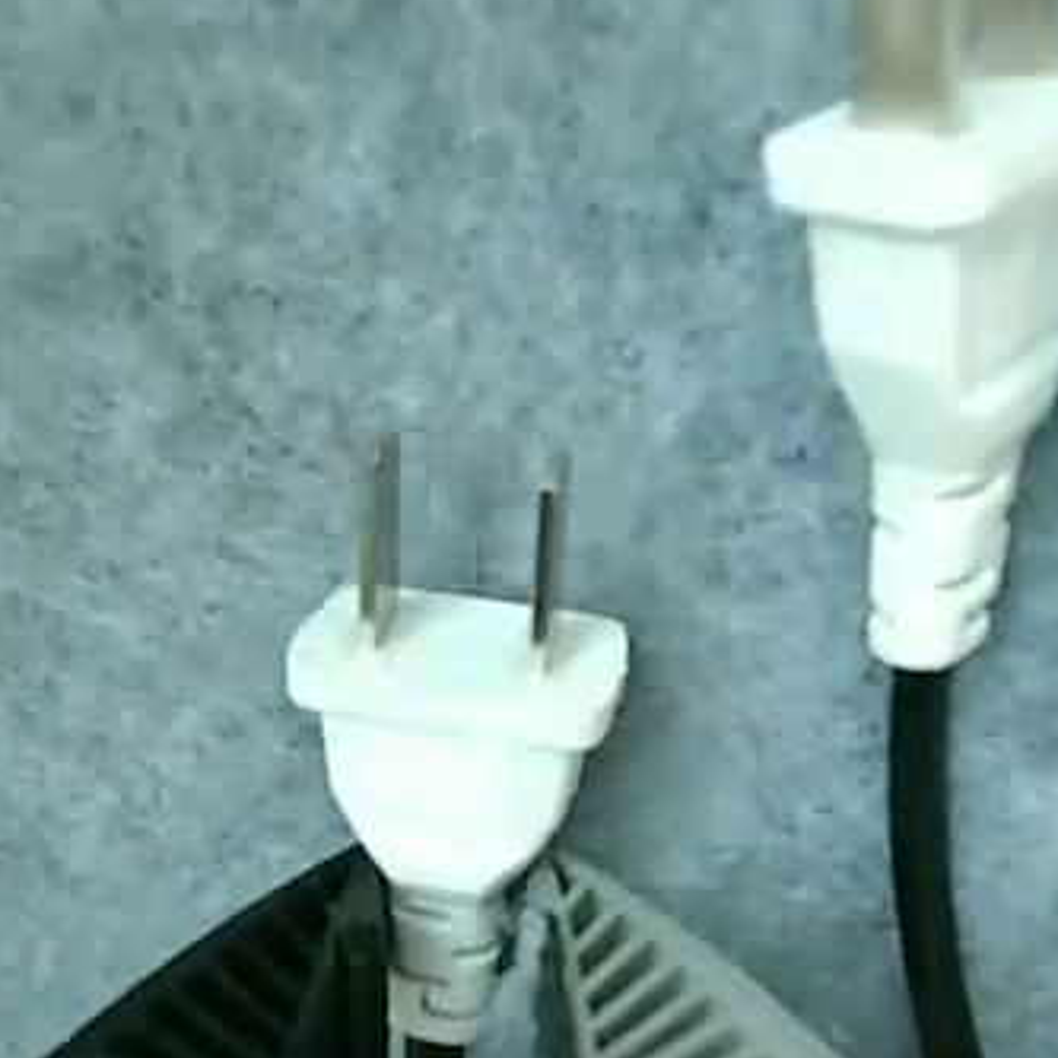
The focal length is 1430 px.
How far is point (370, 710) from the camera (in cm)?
10.4
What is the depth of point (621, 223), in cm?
9.9
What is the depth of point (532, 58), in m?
0.10
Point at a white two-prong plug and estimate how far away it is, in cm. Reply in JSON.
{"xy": [465, 703], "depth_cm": 10.2}
